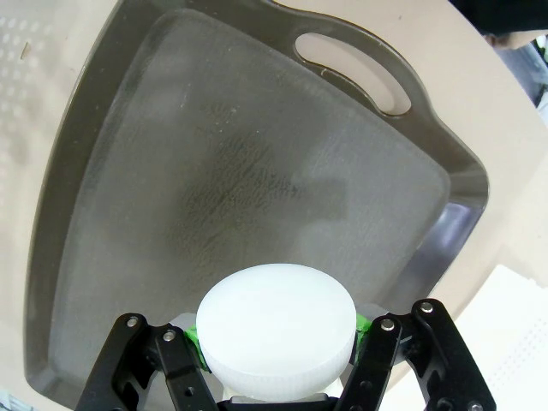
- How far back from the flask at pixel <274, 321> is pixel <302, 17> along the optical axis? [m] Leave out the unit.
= 0.045
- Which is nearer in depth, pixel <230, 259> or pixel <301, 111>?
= pixel <301, 111>
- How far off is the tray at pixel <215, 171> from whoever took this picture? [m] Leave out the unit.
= 0.194
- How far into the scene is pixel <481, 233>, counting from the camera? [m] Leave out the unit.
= 0.251
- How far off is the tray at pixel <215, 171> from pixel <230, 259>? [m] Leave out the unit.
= 0.064
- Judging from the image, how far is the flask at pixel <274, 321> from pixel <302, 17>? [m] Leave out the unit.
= 0.147
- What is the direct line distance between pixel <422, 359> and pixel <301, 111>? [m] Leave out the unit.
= 0.154
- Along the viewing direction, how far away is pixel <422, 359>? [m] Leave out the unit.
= 0.094
